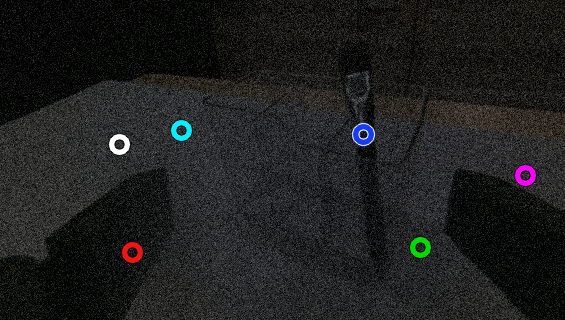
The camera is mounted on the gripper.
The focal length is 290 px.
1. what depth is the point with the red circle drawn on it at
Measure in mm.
69 millimetres.
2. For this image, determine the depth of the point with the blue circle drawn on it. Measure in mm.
178 millimetres.
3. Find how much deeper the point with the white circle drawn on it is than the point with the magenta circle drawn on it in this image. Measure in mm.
132 millimetres.
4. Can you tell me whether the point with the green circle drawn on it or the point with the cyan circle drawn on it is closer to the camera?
The point with the green circle drawn on it.
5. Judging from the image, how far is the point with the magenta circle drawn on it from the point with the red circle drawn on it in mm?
286 millimetres.
